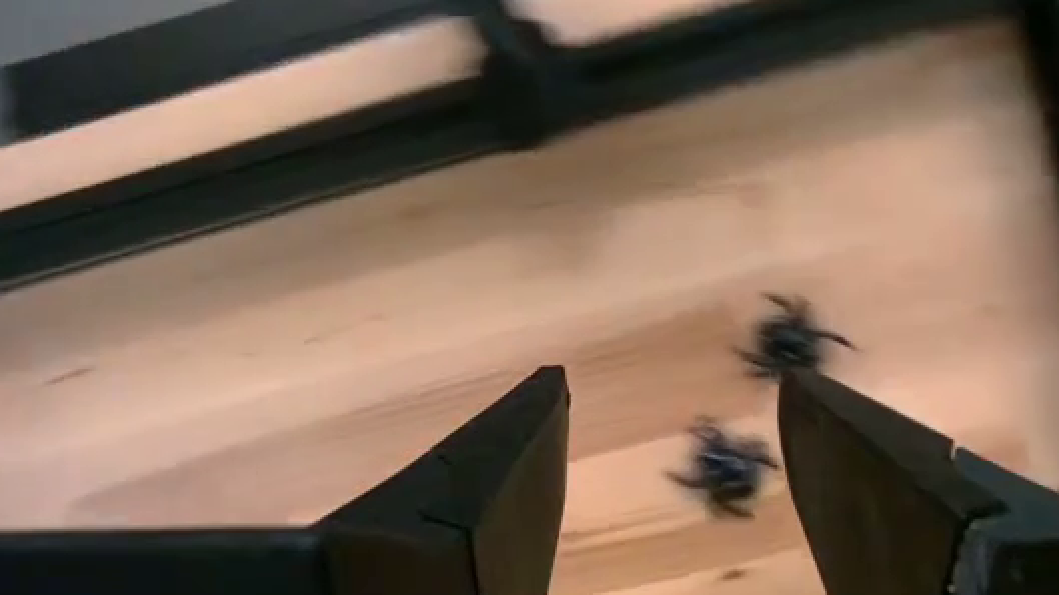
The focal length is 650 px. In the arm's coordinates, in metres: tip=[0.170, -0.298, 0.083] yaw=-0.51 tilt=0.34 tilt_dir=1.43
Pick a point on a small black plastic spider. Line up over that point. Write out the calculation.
Small black plastic spider: at (789, 333)
Spot straight below the gripper: (693, 329)
Error right in the image ~ 0.029 m
Error up in the image ~ -0.001 m
Image right, in the arm's axes = (cos(yaw), sin(yaw)) = (cos(-0.51), sin(-0.51)) = (0.873, -0.488)
Image up, in the arm's axes = (-sin(yaw), cos(yaw)) = (0.488, 0.873)
Move = error right * image right + error up * image up = 0.029 * (0.873, -0.488) + (-0.001) * (0.488, 0.873) = (0.025, -0.015) m
New position = tip + move = (0.170, -0.298) + (0.025, -0.015) = (0.195, -0.313) m
Distance to move = sqrt(0.025**2 + (-0.015)**2) = 0.029 m
Lined up to begin with (within 0.02 m)? 0.029 >= 0.02, so no
